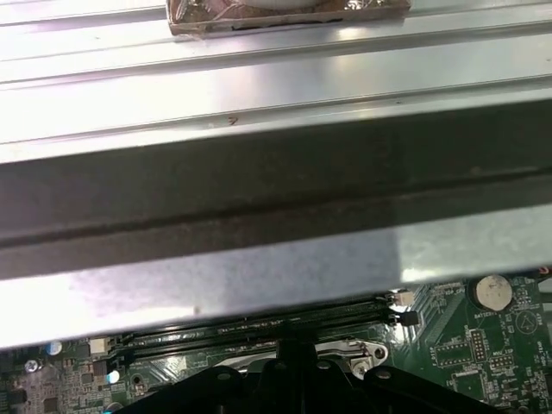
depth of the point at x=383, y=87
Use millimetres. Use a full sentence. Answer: The point at x=383, y=87 lies at roughly 226 mm from the camera.
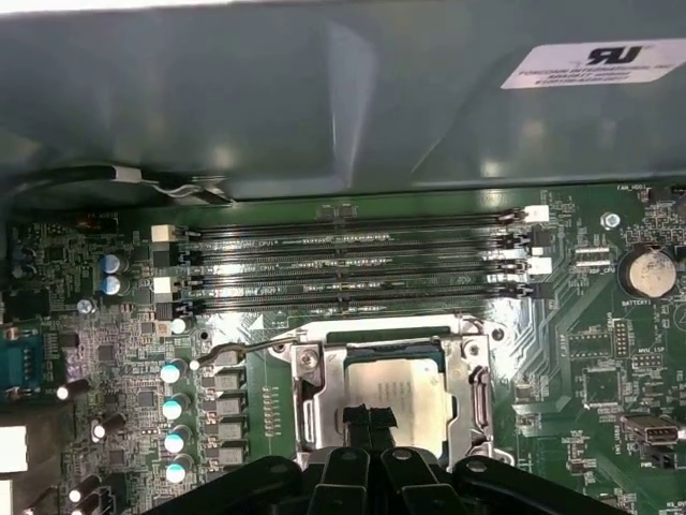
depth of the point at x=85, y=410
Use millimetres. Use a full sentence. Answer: The point at x=85, y=410 lies at roughly 183 mm from the camera.
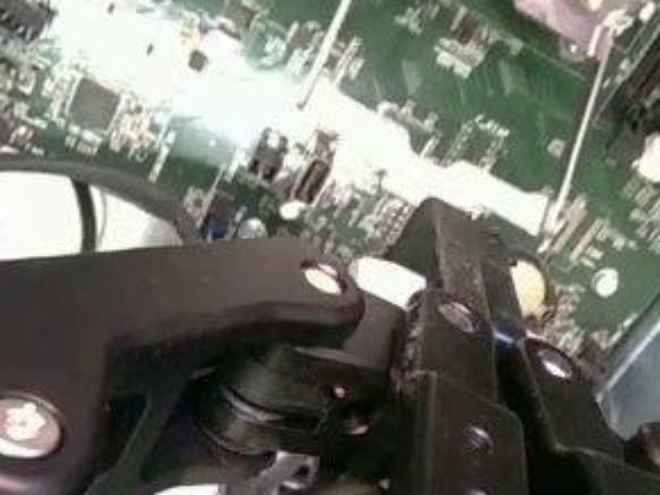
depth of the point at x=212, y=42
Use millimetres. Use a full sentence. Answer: The point at x=212, y=42 lies at roughly 232 mm from the camera.
